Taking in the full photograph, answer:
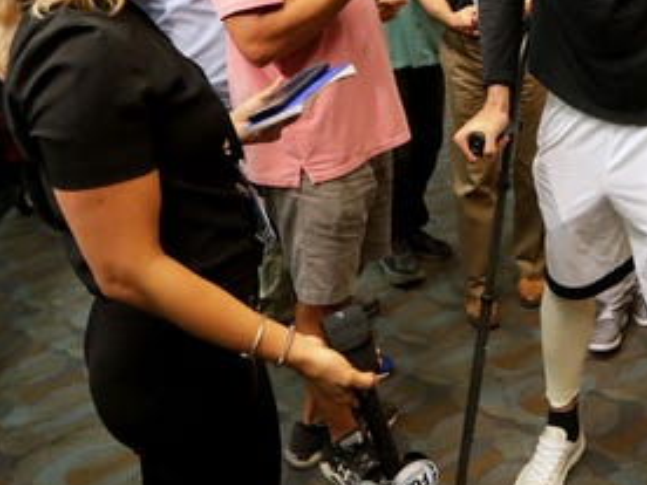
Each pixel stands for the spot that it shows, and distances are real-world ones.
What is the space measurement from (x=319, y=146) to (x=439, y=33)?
1485 millimetres

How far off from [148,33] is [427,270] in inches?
92.9

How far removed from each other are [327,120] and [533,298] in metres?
1.45

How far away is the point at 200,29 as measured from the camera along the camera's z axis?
7.11 feet

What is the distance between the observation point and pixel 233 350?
111cm

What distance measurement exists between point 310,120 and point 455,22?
117 cm

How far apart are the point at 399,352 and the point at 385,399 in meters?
0.25

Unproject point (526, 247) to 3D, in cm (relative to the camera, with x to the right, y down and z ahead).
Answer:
(76, 1, 292)

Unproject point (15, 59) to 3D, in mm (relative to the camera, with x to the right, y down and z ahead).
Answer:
(-366, -225, 987)

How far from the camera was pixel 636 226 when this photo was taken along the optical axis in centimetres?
163

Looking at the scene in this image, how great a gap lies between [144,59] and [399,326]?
2.06m

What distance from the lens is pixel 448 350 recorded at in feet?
8.95

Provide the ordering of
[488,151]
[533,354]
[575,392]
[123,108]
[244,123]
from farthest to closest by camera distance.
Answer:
[533,354], [575,392], [488,151], [244,123], [123,108]

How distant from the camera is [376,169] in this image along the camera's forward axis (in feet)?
6.24

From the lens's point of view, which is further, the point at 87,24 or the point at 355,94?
the point at 355,94

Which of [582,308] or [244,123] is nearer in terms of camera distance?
[244,123]

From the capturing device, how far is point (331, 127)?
5.65 feet

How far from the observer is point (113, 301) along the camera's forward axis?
113cm

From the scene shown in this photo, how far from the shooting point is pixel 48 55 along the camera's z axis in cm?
95

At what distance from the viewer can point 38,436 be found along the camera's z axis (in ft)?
8.59

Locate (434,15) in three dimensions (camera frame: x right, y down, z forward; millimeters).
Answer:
(400, -820, 2745)

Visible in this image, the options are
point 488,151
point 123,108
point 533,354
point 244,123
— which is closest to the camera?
point 123,108

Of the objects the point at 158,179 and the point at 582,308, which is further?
the point at 582,308
